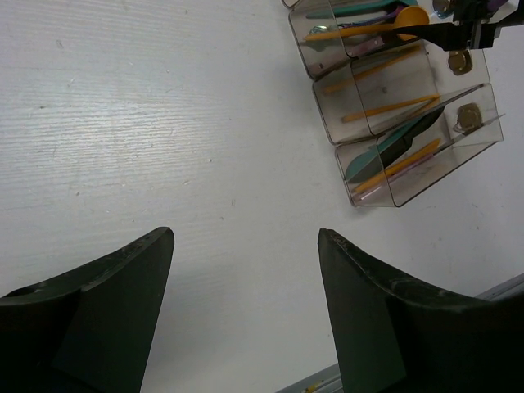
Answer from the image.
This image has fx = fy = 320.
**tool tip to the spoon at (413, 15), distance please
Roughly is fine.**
39 cm

